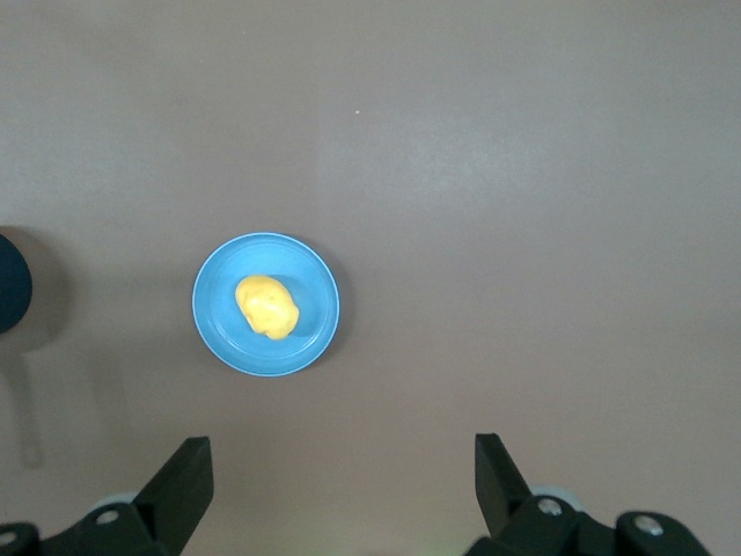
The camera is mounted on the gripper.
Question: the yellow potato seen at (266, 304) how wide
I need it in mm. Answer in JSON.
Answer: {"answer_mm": 62}

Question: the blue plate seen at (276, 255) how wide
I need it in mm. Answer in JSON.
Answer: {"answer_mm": 197}

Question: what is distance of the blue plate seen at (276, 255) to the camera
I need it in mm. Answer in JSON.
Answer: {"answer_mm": 607}

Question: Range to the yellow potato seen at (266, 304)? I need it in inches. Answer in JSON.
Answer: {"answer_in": 22.4}

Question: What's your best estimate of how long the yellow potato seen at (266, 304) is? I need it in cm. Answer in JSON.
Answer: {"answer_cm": 9.0}

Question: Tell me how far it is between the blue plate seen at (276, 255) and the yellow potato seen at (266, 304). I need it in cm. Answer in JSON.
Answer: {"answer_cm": 7.4}

